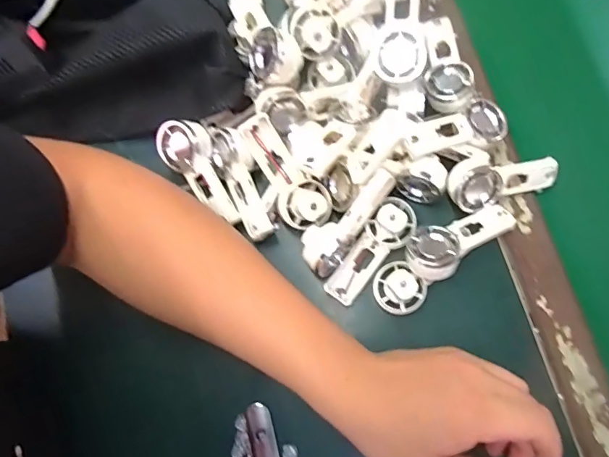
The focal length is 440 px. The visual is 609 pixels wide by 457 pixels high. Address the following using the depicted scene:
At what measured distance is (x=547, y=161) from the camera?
0.344 metres

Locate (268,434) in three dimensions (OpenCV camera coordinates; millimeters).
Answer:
(-27, 157, 333)

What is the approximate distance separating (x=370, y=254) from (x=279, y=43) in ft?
0.584

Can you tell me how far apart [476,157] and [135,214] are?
0.257 meters

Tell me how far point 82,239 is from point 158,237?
0.045 metres

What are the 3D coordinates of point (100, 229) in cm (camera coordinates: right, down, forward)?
(-13.2, 0.2, 31.0)

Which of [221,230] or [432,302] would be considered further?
[432,302]

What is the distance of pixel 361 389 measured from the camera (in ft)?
0.911

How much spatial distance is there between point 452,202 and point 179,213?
8.36 inches

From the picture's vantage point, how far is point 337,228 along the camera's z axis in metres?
0.333

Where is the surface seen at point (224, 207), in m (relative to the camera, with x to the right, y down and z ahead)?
(-0.062, -0.016, 0.367)

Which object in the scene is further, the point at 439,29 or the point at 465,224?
the point at 439,29

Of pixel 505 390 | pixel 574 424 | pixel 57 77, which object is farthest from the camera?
pixel 57 77

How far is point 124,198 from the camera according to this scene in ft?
1.043

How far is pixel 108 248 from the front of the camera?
0.312 metres

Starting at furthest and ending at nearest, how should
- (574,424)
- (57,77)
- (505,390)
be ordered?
(57,77), (574,424), (505,390)

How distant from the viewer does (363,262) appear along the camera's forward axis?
0.357 meters

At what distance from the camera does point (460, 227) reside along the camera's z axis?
1.108ft

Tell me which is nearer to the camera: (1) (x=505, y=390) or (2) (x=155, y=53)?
(1) (x=505, y=390)

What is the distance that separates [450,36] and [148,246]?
0.305m

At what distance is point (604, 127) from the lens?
460 mm

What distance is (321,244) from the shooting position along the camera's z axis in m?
0.332

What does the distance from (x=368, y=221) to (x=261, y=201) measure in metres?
0.087
